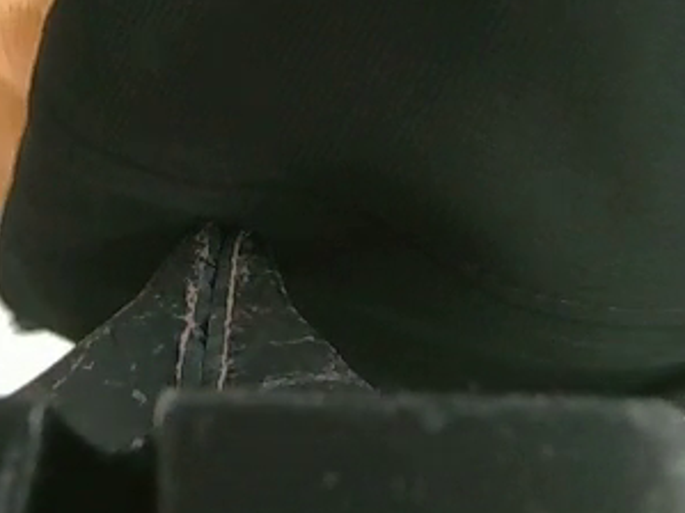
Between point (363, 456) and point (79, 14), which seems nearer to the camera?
point (363, 456)

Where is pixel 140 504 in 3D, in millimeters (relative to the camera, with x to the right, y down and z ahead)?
(-10, 13, 47)

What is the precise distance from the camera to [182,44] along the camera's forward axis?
0.390ft

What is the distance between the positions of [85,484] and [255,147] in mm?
88

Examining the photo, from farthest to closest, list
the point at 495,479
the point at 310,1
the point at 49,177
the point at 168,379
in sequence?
the point at 49,177 > the point at 310,1 > the point at 168,379 > the point at 495,479

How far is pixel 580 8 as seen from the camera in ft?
0.391

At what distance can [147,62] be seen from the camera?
0.121 metres

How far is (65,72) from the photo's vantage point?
4.95 inches

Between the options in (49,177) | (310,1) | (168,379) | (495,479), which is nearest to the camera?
(495,479)

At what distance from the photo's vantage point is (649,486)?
0.115 ft

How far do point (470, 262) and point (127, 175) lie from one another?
0.053 m

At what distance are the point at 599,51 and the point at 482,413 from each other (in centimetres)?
9.8

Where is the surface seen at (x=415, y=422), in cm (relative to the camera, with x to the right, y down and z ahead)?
(0.3, 0.6, 3.6)

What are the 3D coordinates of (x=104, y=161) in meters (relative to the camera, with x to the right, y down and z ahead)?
(-0.036, -0.014, 0.132)

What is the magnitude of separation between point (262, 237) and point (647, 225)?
58 mm

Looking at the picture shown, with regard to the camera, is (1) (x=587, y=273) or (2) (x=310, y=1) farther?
(1) (x=587, y=273)

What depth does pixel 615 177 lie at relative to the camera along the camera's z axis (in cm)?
13.5

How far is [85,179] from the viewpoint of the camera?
0.135 m

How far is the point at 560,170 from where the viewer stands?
0.132 m

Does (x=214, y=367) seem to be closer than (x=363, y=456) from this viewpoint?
No

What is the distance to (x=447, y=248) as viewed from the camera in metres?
0.137

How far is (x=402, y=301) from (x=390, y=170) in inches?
0.95

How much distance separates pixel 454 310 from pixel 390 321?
10mm
